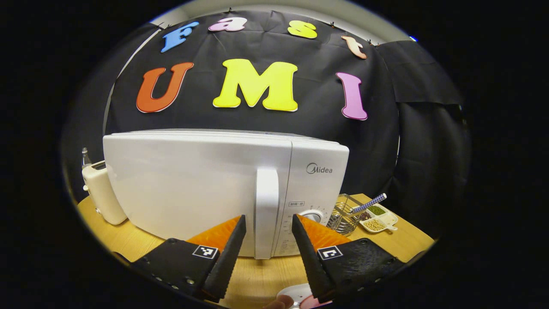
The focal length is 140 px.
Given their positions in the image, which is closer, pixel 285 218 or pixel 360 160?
pixel 285 218

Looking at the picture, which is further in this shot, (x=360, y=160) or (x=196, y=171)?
(x=360, y=160)

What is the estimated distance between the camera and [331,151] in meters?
0.136

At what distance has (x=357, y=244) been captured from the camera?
0.213 feet

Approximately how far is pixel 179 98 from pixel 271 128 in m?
0.426

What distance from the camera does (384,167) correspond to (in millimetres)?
628

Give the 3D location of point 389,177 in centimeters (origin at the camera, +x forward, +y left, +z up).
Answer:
(64.9, -76.2, -14.9)

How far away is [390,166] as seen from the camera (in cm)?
63.6

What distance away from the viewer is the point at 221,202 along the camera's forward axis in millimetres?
139

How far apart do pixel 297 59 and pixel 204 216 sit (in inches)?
29.18

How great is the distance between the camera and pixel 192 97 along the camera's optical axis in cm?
44.4

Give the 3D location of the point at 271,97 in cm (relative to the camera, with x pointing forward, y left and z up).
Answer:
(50.2, 0.8, 27.4)

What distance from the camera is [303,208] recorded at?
14.9cm

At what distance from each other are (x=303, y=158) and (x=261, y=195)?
0.058 meters

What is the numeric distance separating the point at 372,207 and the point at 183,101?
2.803ft

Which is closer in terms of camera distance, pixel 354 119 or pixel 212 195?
pixel 212 195

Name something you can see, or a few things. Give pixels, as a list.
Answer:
- door handle (266,206)
- worktop (253,279)
- white plate (296,297)

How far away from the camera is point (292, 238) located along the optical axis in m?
0.164
